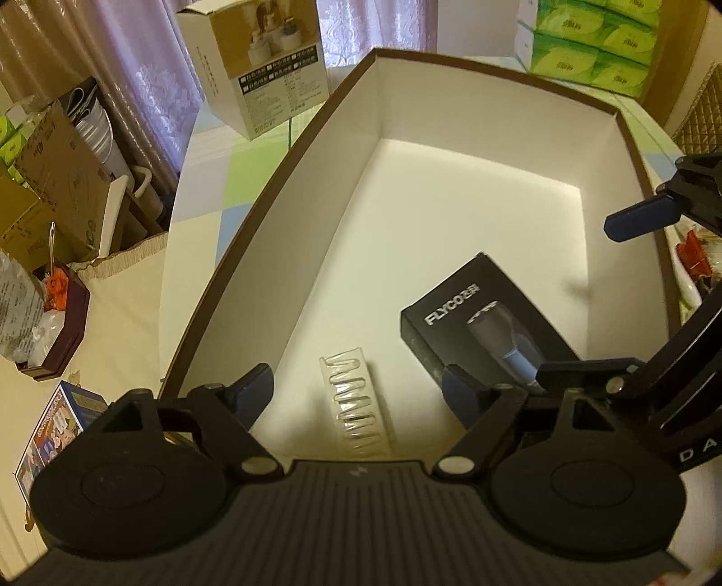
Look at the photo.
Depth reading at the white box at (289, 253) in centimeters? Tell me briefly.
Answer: Roughly 22.4cm.
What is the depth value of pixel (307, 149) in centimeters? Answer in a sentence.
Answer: It's roughly 20.6cm from the lens.
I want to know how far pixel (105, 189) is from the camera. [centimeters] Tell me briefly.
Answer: Somewhere near 88.8cm.
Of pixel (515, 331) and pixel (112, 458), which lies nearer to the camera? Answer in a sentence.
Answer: That would be pixel (112, 458).
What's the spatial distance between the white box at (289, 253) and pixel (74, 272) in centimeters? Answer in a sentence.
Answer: My estimate is 84.5cm.
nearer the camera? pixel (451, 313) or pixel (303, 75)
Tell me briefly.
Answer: Pixel (451, 313), I think.
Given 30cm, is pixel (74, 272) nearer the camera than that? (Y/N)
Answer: N
